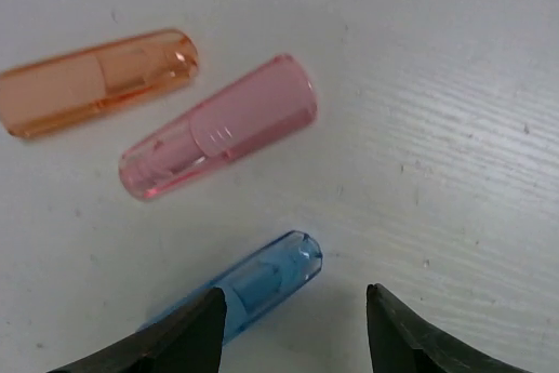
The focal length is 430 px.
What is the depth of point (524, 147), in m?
0.17
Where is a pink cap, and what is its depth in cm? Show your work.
Location: (223, 123)
Opposite edges: (127, 189), (310, 80)
Apparent span = sqrt((310 - 127)**2 + (189 - 80)**2) = 213 px
Physical span ~ 8.5 cm
Depth = focal length * physical span / apparent span = 430 * 8.5 / 213 = 17.2 cm
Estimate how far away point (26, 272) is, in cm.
18.7
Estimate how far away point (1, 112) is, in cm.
16.9
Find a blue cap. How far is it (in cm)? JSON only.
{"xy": [266, 281], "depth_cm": 16.6}
